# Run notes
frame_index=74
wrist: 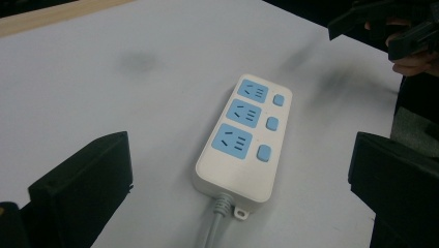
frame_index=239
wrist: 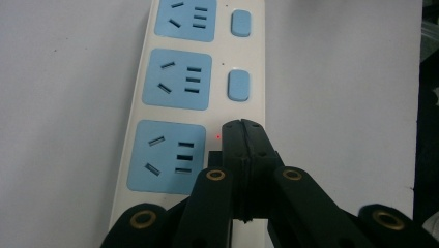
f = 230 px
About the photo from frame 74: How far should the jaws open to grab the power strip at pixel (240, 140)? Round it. Roughly 3 inches.
